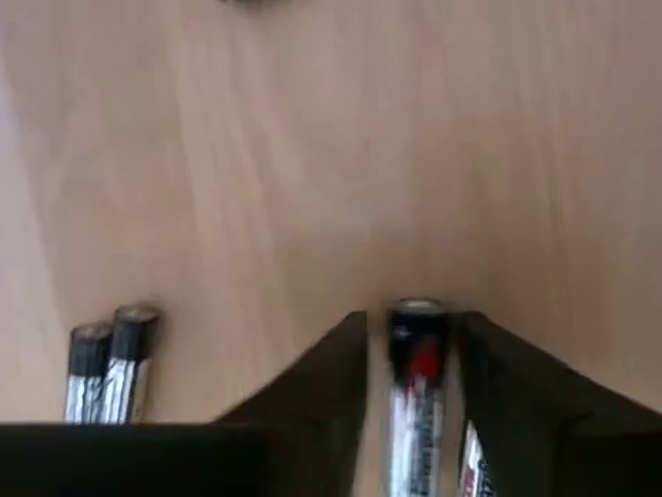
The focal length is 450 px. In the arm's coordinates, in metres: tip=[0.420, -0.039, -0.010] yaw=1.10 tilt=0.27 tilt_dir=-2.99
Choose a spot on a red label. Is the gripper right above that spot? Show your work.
Red label: at (418, 367)
Going straight down, the gripper lands at: (423, 330)
Gap right in the image ≈ 0.000 m
Gap up in the image ≈ -0.003 m
Image right, in the arm's axes = (cos(yaw), sin(yaw)) = (cos(1.10), sin(1.10)) = (0.454, 0.891)
Image up, in the arm's axes = (-sin(yaw), cos(yaw)) = (-0.891, 0.454)
Move = gap right * image right + gap up * image up = 0.000 * (0.454, 0.891) + (-0.003) * (-0.891, 0.454) = (0.003, -0.001) m
Target = tip + move = (0.420, -0.039) + (0.003, -0.001) = (0.423, -0.040) m
Distance to move = sqrt(0.003^2 + (-0.001)^2) = 0.003 m
Lined up (within 0.02 m)? 0.003 < 0.02, so yes
